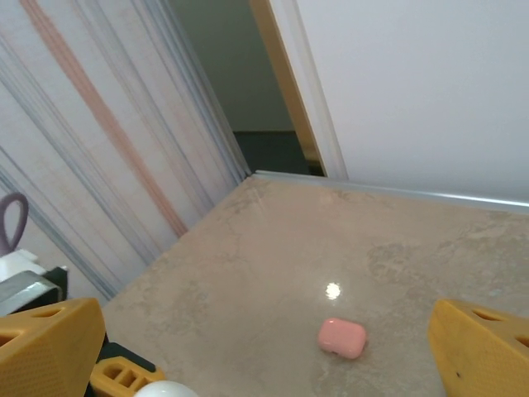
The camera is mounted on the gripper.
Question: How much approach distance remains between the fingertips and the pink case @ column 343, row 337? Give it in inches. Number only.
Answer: 8.7

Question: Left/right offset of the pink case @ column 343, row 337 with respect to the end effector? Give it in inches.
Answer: right 3.9

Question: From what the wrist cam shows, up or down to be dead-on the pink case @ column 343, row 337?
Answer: down

